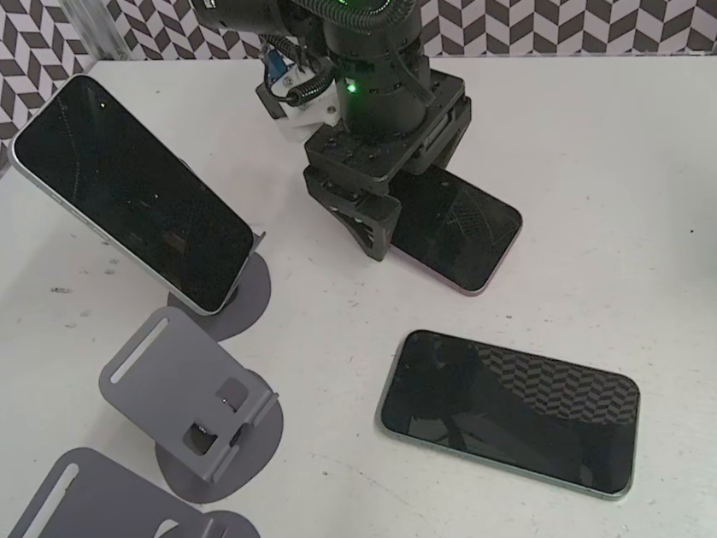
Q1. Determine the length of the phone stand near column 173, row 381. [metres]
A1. 0.113 metres

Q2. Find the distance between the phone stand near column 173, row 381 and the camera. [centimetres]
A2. 31.6 centimetres

